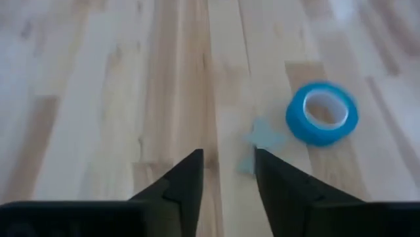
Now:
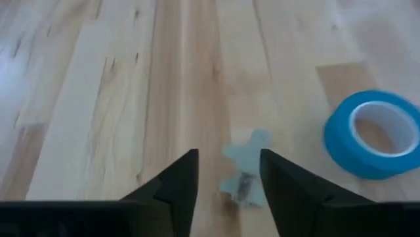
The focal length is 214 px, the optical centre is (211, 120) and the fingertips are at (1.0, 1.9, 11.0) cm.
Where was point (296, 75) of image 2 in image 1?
[269, 69]
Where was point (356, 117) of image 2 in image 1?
[307, 102]
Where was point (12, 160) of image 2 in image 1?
[27, 128]
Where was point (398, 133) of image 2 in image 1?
[335, 110]
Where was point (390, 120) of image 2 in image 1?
[330, 102]
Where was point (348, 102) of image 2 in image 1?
[301, 91]
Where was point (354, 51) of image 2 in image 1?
[315, 53]
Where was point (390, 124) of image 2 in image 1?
[330, 104]
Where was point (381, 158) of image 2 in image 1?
[325, 131]
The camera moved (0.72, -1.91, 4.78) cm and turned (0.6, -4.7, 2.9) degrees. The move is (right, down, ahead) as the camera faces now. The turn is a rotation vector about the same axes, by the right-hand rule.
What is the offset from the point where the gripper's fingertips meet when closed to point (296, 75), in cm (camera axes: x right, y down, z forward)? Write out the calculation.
In image 1: (269, 69)
Lens distortion: small, but the shift is too small to rely on once the turn is undone
Depth ≈ 20.4 cm
Right of the camera = (x - centre x) × depth / focal length = (296 - 211) × 20.4 / 214 = 8.1 cm
Down from the camera = (y - centre y) × depth / focal length = (75 - 120) × 20.4 / 214 = -4.3 cm
From the fingertips = (right, down, depth) - fingertips = (8.1, -4.3, 20.4) - (1.0, 1.9, 11.0) = (7.1, -6.2, 9.4) cm
Is that point where the fingertips would close? no
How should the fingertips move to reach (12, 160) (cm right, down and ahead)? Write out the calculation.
In image 1: (27, 128)
Lens distortion: small
Corrected for the turn = (27, 128) rotated by (-0.6, 4.7, -2.9) degrees = (56, 138)
Shift in x = 56 - 12 = 44 px
Pixels from centre = 56 - 211 = -155 px
Depth = (focal length × move right - pixels from centre × move ahead) / shift = (214 × 0.72 - (-155) × 4.78) / 44 = (154.08 - (-740.9)) / 44 = 894.98 / 44 = 20.3 cm
Right of the camera ≈ -19.2 cm
Down from the camera ≈ 3.9 cm
From the fingertips = (right, down, depth) - fingertips = (-19.2, 3.9, 20.3) - (1.0, 1.9, 11.0) = (-20.2, 2.0, 9.3) cm
Is that point where the fingertips would close? no
